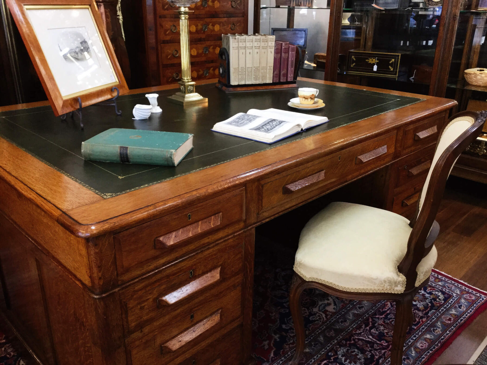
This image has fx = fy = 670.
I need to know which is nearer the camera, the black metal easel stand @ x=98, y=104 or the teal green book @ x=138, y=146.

the teal green book

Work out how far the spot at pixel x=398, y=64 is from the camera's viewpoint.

about 3.48 meters

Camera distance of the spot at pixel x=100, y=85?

about 2.20 meters

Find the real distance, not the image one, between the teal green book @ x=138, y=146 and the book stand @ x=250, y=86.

about 0.95 meters

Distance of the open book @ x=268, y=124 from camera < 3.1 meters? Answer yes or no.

yes

